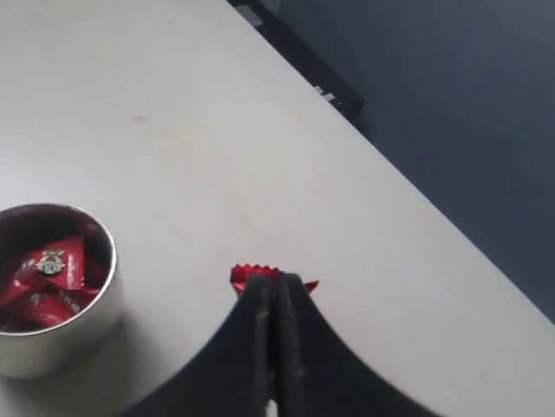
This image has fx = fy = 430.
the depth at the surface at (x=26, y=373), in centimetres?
Roughly 20.3 centimetres.

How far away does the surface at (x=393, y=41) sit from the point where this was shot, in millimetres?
I'd say 692 millimetres.

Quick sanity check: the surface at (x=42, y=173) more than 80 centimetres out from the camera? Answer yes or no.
No

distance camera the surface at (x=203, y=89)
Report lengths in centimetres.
Somewhere near 41.1 centimetres.

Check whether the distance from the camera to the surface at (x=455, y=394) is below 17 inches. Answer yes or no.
Yes

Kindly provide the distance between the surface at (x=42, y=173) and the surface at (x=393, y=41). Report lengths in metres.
Roughly 0.572 metres in a straight line.

